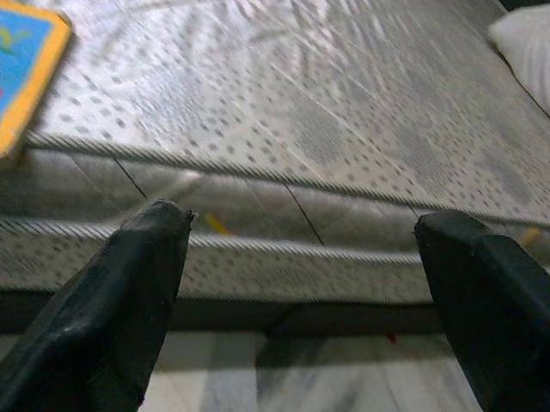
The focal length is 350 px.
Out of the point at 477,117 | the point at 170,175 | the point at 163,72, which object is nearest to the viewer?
the point at 170,175

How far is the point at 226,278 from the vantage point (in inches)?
15.49

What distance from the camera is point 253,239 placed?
332mm

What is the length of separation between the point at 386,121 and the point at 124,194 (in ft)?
1.059

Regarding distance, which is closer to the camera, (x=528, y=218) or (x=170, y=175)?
(x=170, y=175)

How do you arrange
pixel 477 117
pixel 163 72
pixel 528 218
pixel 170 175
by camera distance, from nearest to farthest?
1. pixel 170 175
2. pixel 163 72
3. pixel 528 218
4. pixel 477 117

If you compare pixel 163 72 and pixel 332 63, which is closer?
pixel 163 72

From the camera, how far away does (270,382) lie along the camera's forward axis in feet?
2.022

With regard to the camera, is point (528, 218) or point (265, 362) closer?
point (528, 218)

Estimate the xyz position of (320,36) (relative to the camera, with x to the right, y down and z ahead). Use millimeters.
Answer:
(67, -248, 519)

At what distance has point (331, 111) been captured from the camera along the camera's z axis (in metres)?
0.412

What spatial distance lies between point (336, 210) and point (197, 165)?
0.137 m

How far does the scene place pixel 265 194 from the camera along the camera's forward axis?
310 millimetres

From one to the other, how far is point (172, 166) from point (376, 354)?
646 mm

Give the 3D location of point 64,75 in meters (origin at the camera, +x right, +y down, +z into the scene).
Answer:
(-0.180, -0.109, 0.299)

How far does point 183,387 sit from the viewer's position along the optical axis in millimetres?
561

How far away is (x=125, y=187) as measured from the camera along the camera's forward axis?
10.84 inches

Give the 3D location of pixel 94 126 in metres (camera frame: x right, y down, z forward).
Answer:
(-0.143, -0.061, 0.277)

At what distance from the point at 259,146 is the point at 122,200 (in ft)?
0.425

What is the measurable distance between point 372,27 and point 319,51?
19.9cm

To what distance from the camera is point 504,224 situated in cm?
41.6

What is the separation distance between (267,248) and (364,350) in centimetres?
51.5

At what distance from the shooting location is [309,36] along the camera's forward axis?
0.506 metres
